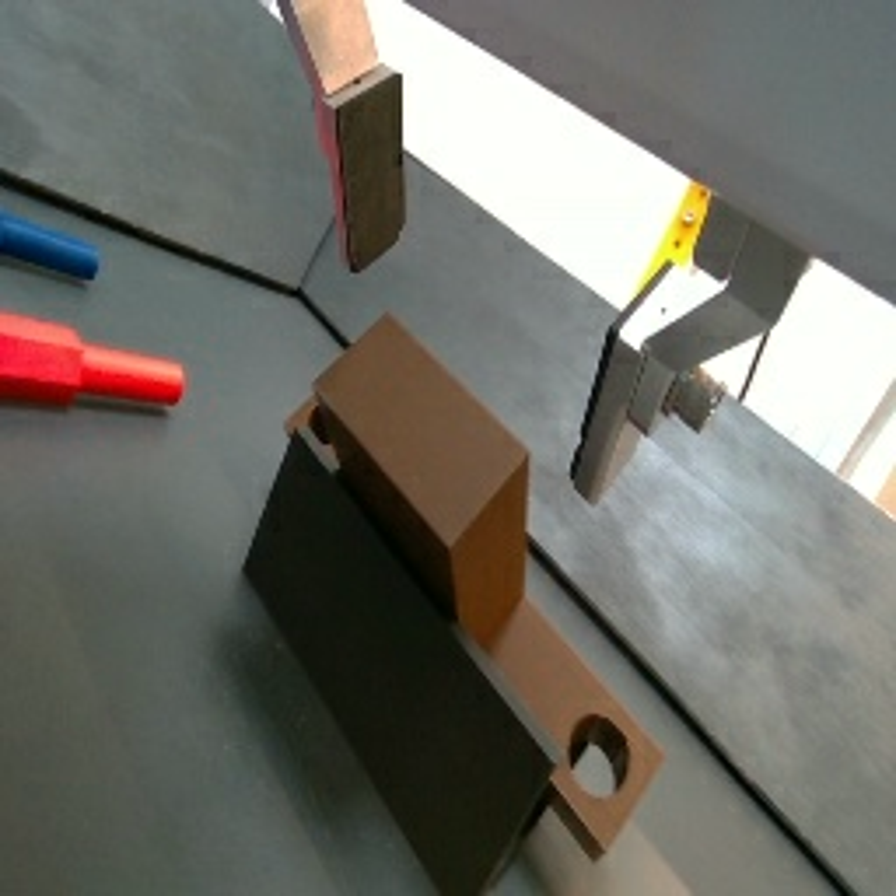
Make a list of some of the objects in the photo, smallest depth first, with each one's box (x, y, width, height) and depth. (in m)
1. brown block: [315, 315, 213, 329], 0.149 m
2. black rectangular block: [245, 438, 308, 458], 0.156 m
3. brown block: [490, 602, 172, 256], 0.183 m
4. red plastic peg: [0, 312, 186, 94], 0.201 m
5. blue cylinder: [0, 214, 98, 66], 0.270 m

